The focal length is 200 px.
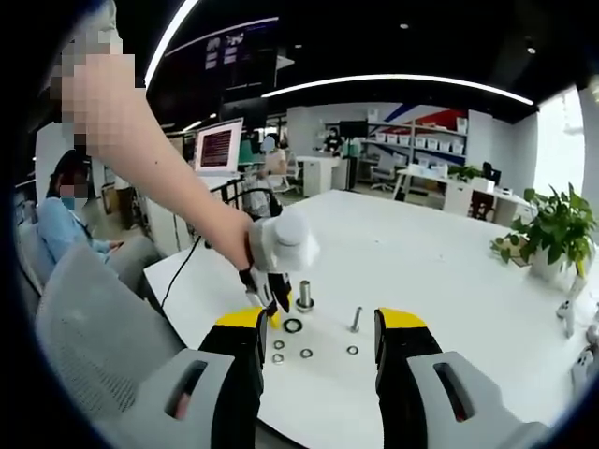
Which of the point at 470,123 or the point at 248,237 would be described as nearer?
the point at 248,237

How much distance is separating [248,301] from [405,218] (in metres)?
0.77

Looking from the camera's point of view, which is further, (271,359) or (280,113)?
(280,113)

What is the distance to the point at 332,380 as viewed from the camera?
0.22 meters

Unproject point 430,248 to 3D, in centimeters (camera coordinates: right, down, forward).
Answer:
(39.6, 8.7, 59.4)

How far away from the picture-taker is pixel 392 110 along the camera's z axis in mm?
4828

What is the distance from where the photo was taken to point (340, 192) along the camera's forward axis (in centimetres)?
130.4

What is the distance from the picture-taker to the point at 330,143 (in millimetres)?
5166

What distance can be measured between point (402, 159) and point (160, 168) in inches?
225.65

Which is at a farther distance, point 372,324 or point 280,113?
point 280,113

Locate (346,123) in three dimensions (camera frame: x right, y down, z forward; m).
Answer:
(0.701, -2.247, 4.039)

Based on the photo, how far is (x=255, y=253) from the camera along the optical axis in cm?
23.1

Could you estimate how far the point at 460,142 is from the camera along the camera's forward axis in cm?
387.4

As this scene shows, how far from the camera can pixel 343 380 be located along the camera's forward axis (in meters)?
0.22

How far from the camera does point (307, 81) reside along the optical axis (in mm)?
4134

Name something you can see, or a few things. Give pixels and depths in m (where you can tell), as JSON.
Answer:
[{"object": "stud", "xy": [304, 296], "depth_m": 0.350}, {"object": "seated person", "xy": [65, 224]}, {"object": "washer", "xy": [293, 325], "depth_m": 0.324}, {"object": "potted plant", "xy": [552, 234]}]

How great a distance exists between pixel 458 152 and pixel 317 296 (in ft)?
18.29

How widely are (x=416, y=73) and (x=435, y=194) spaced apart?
9.247 feet
